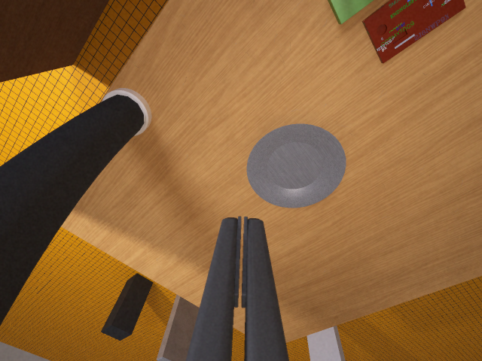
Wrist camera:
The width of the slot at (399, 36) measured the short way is 0.01 m.
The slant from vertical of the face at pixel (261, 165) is 70°.
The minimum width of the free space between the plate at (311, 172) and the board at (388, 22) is 0.13 m.
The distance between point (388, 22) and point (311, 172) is 0.28 m.
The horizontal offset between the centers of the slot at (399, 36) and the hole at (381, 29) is 0.03 m.
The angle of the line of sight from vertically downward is 34°.
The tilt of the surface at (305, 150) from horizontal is 0°.
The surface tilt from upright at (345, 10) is 90°.
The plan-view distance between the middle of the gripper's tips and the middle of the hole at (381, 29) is 0.20 m.
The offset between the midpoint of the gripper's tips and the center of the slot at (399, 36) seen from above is 0.22 m.
